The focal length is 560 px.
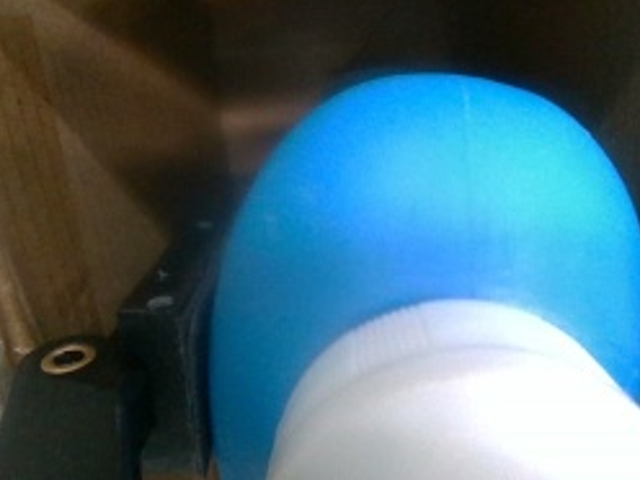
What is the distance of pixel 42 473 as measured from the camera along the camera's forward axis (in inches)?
2.17

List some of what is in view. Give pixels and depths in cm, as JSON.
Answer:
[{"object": "blue bottle", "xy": [427, 251], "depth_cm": 6.6}]

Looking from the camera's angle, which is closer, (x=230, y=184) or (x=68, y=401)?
(x=68, y=401)

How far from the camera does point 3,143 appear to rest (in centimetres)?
7.3

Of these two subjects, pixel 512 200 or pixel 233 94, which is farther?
pixel 233 94

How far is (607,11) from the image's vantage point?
0.10 m

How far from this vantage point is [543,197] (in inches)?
2.69

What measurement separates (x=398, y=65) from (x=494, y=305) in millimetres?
158

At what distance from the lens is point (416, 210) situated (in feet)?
0.22

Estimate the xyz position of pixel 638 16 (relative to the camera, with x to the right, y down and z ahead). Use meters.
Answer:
(0.054, -0.038, 0.091)

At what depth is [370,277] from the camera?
0.07 metres

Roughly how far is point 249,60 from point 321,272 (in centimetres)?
15.9

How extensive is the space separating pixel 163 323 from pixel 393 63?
6.40 inches

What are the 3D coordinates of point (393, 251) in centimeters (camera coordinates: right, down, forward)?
(0.9, 0.1, 6.6)

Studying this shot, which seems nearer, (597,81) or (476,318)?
(476,318)

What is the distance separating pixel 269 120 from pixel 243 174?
24mm

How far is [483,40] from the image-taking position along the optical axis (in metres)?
0.18

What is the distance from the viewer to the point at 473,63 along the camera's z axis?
0.620ft
